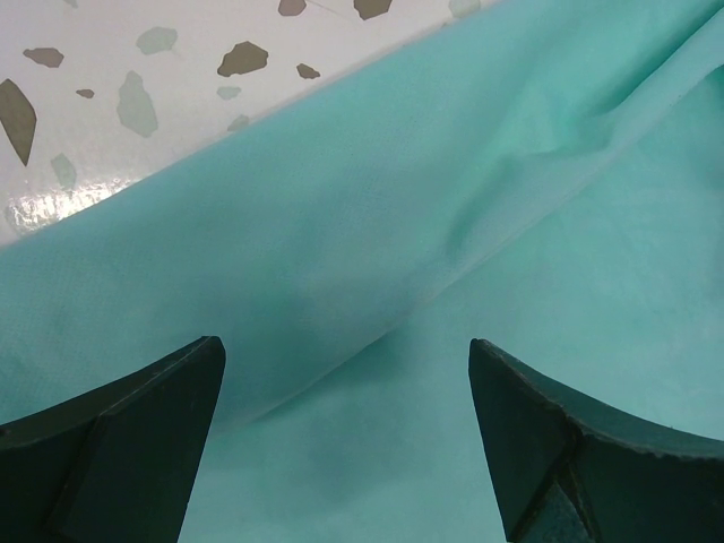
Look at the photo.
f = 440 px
<question>What's the camera's distance to point (140,433)? Give it in cm. Digits only.</question>
<answer>9.2</answer>
<question>Report the depth value at point (324,274). Give it in cm. Digits only.</question>
<answer>17.8</answer>
<question>How far into the scene is point (638,194), counting from the camera? Give it in cm. Digits only.</question>
<answer>21.1</answer>
<question>What's the camera-distance offset of point (318,209) beyond point (139,393)? Give it in cm. Digits only.</question>
<answer>8.0</answer>
<question>What's the spatial distance between point (337,516) and point (324,274)? Give it in cm. Digits only.</question>
<answer>10.9</answer>
